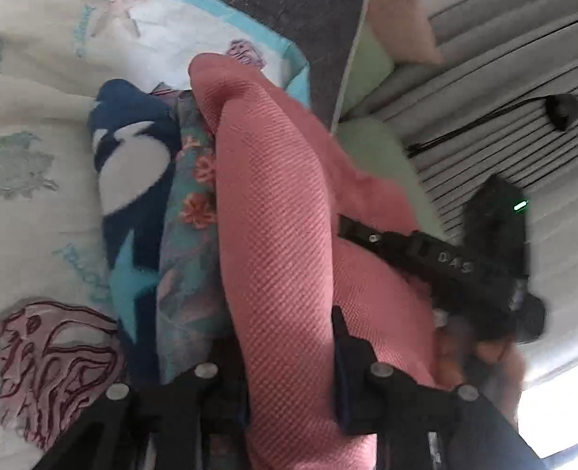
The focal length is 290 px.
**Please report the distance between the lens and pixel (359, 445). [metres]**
0.076 m

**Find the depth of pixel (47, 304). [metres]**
0.111 m

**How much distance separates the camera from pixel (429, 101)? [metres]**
0.966 m

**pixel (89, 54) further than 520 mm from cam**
no

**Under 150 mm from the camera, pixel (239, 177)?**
yes

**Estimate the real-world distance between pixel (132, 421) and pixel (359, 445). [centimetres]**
7.0 cm

